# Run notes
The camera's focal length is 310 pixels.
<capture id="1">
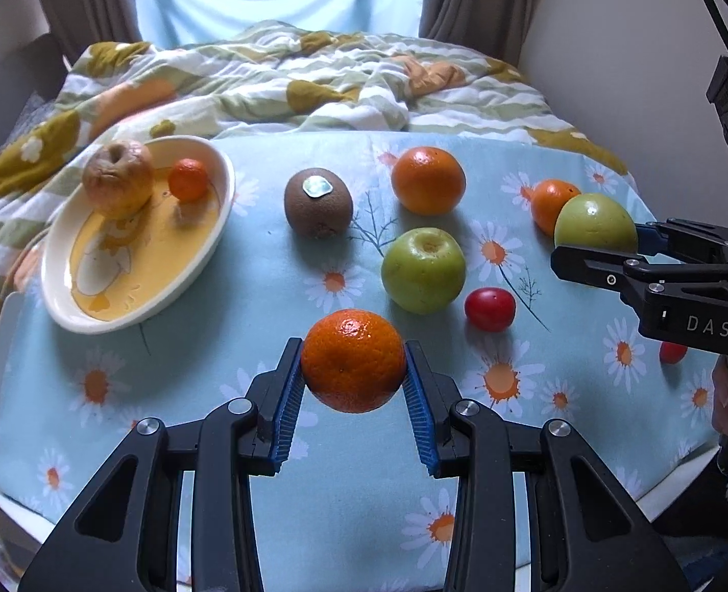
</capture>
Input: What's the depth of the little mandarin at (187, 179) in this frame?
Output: 210 millimetres
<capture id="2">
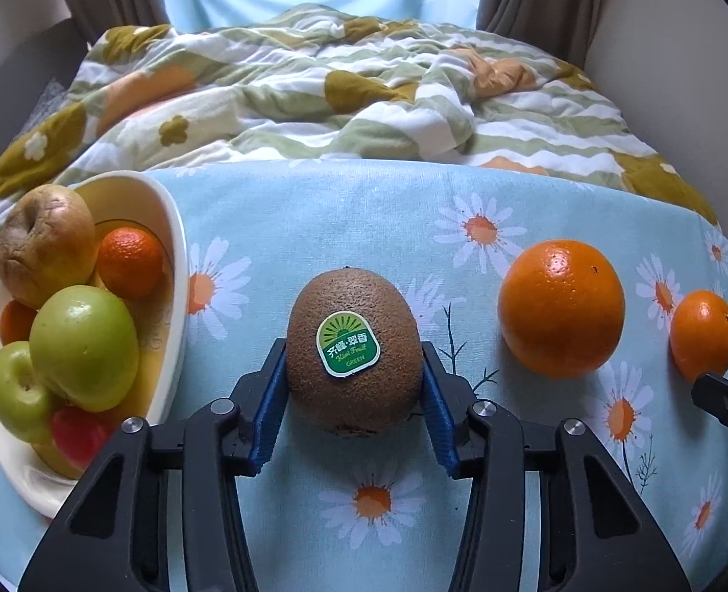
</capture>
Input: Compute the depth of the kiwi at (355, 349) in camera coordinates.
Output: 97 millimetres
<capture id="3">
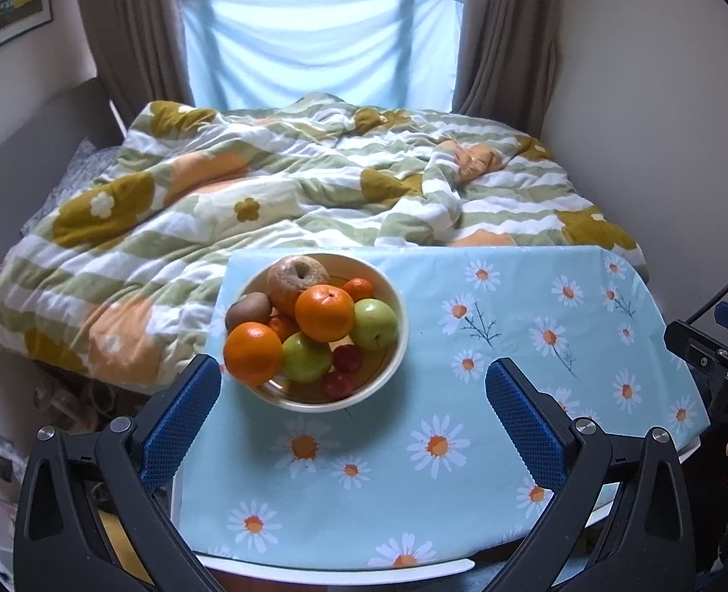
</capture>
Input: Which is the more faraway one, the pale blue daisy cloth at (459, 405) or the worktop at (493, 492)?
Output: The pale blue daisy cloth
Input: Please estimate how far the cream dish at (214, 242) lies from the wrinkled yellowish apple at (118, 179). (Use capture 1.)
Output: 110 millimetres
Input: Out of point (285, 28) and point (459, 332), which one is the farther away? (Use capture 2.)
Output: Point (285, 28)
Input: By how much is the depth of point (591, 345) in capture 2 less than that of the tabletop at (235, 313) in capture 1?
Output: 108 millimetres
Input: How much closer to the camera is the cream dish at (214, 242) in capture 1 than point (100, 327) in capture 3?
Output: 351 millimetres
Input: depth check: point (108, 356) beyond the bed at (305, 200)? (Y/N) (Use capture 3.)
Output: N
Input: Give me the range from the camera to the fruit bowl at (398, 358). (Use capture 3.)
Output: 310 millimetres
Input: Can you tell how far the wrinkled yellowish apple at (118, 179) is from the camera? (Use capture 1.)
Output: 177 millimetres
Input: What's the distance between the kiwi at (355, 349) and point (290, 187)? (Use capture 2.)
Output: 117 millimetres
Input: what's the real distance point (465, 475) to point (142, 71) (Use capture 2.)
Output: 845 millimetres
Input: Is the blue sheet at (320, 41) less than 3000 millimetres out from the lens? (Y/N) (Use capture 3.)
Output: Y
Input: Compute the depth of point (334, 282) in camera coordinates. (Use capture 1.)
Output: 216 millimetres
